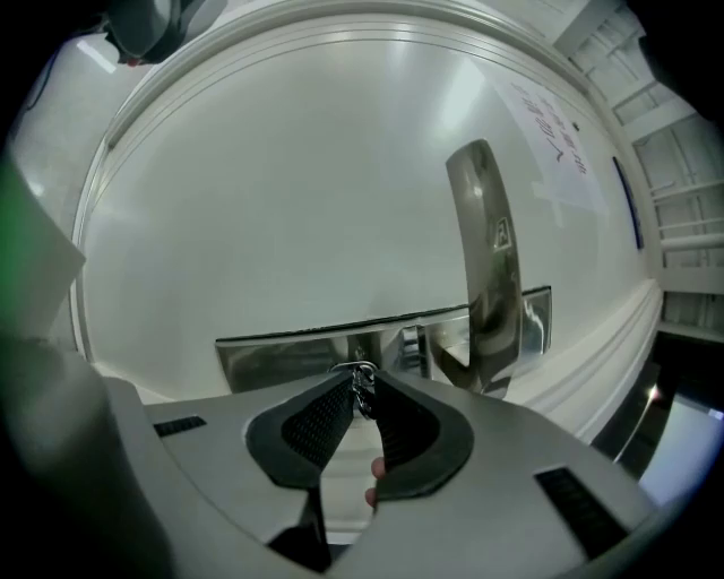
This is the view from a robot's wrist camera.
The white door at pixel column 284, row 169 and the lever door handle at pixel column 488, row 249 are 6.6 inches apart.
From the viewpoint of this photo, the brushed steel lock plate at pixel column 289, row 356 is 4.9 inches away.
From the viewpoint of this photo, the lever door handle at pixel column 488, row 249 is 2.6 inches away.
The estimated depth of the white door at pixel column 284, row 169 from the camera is 5.0 inches.
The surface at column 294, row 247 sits 5.1 inches from the camera.
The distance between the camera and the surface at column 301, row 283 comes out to 5.2 inches.
